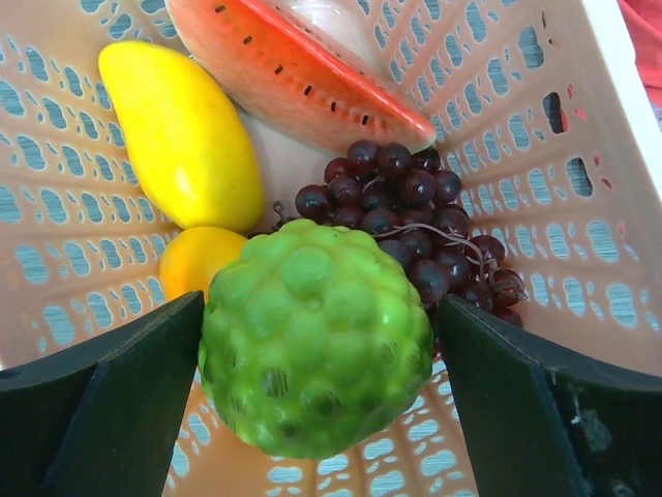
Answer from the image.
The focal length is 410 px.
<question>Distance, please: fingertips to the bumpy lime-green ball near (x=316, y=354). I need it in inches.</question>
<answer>1.8 inches</answer>
